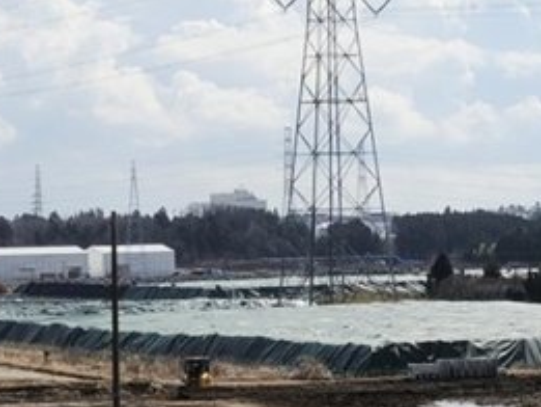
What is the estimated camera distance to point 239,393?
70.7 meters

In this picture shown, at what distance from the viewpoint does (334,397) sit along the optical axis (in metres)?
68.0

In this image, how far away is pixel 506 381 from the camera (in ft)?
249

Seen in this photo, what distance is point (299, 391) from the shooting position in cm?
7113

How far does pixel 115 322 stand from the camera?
5206 centimetres

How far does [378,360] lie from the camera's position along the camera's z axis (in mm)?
79773

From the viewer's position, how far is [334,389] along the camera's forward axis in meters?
72.1

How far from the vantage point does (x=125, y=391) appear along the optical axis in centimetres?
7346
